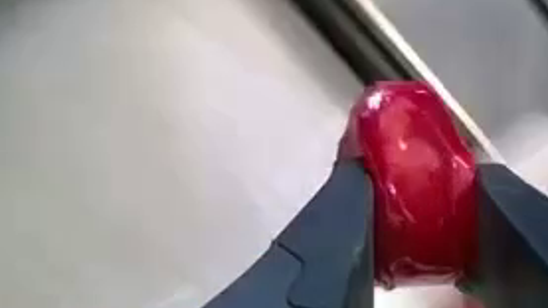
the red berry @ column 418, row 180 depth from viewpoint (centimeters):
9.8
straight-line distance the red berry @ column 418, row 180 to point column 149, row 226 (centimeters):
17.8
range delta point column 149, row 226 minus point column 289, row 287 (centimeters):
19.4
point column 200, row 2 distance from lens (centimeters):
29.2
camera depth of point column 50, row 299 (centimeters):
24.1
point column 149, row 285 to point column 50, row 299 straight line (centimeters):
3.3
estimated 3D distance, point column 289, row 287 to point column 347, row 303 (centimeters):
0.6
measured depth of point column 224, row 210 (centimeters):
27.4
